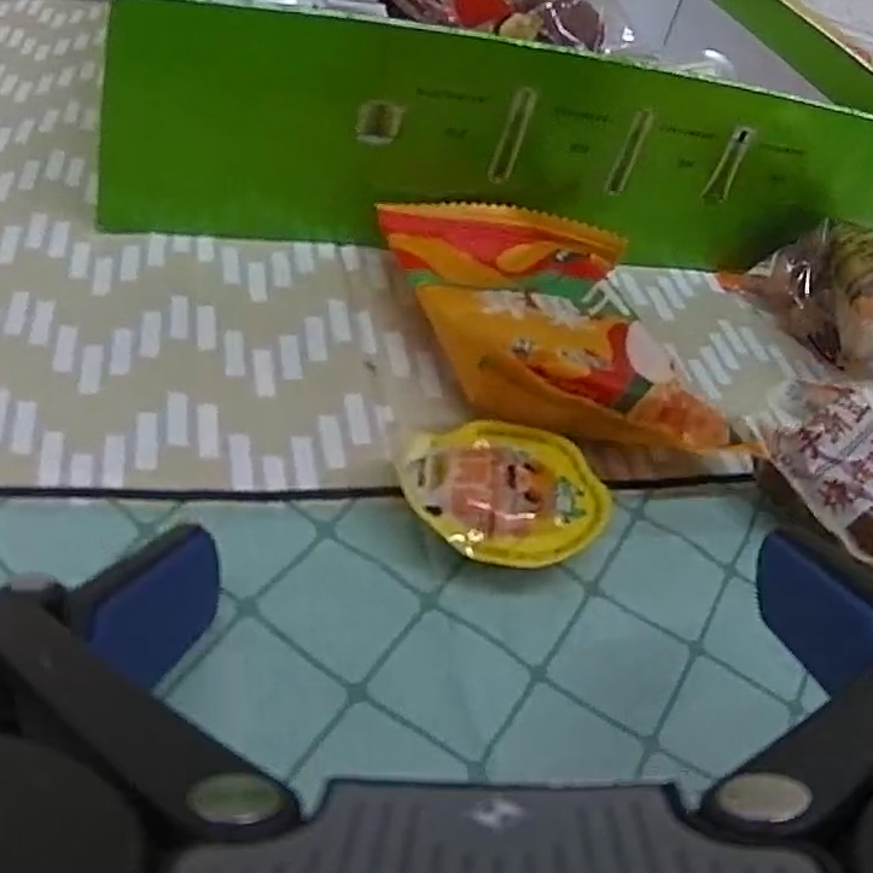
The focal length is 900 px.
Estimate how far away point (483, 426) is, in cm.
19.1
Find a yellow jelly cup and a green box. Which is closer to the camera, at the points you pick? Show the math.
Yellow jelly cup: at (507, 494), depth: about 17.6 cm
Green box: at (477, 132), depth: about 24.0 cm
Compare the depths: 17.6 < 24.0
Closer: yellow jelly cup
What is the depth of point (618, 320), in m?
0.227
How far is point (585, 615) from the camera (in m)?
0.178
